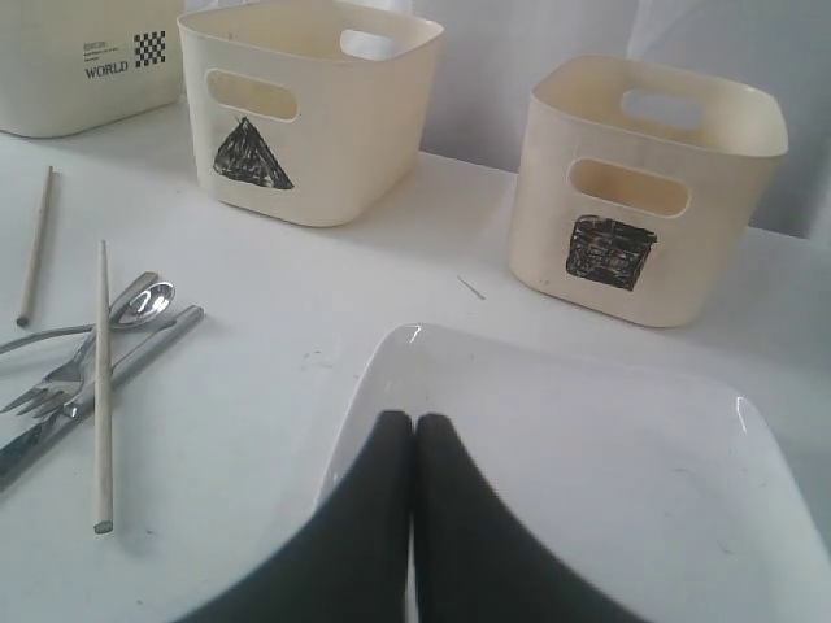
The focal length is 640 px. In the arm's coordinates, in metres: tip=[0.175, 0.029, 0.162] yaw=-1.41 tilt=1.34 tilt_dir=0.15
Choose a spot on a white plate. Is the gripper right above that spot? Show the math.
White plate: at (610, 443)
Going straight down, the gripper lands: below the picture
Offset right in the picture: about 0.132 m
Offset up in the picture: about 0.178 m
Picture right, in the arm's axes = (cos(yaw), sin(yaw)) = (cos(-1.41), sin(-1.41)) = (0.160, -0.987)
Picture up, in the arm's axes = (-sin(yaw), cos(yaw)) = (0.987, 0.160)
Move = offset right * picture right + offset up * picture up = 0.132 * (0.160, -0.987) + 0.178 * (0.987, 0.160) = (0.197, -0.102) m
Target = tip + move = (0.175, 0.029) + (0.197, -0.102) = (0.372, -0.073) m
Length of the move = sqrt(0.197^2 + (-0.102)^2) = 0.222 m
Lined up (within 0.02 m)? 0.222 >= 0.02, so no
